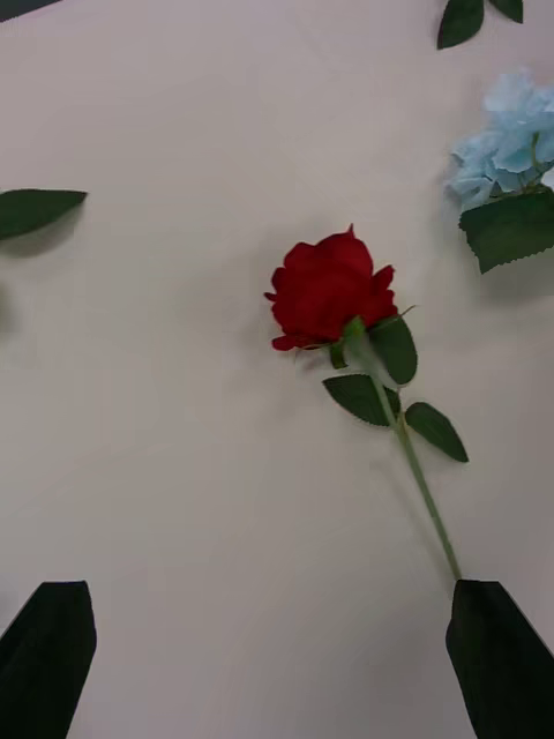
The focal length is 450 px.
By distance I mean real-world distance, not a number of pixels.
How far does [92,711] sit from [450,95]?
53.4 centimetres

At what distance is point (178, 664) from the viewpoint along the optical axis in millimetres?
277

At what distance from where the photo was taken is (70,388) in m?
0.30

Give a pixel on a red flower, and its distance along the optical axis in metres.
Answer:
(331, 289), 0.276 metres

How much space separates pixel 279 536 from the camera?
0.30 m

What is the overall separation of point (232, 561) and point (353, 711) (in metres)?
0.12

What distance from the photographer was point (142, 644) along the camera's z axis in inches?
10.86

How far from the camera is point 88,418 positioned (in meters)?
0.30

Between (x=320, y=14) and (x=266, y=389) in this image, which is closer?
(x=266, y=389)

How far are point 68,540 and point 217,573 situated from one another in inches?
3.76

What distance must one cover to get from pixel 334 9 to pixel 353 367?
0.32 meters

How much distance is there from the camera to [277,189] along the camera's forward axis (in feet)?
1.15

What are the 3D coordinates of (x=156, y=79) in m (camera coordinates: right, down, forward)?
(-0.093, -0.230, 0.354)

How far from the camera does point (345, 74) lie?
38.3 centimetres

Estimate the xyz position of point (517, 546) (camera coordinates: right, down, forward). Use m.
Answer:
(0.175, 0.128, 0.323)

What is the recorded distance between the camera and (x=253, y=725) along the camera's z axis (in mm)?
276

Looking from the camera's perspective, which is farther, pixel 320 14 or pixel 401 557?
pixel 320 14

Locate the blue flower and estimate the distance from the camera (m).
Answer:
[508,137], 0.327 m
